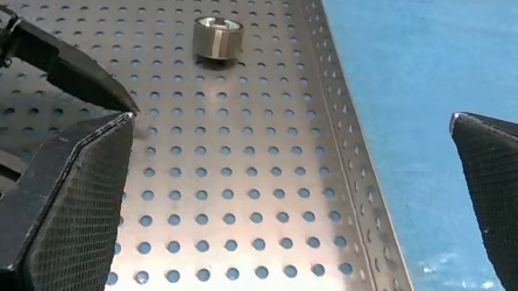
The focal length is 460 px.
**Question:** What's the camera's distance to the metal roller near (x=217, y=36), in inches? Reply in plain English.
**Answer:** 12.5 in, roughly.

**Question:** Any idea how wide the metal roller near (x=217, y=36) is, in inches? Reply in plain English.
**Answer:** About 1.3 in.

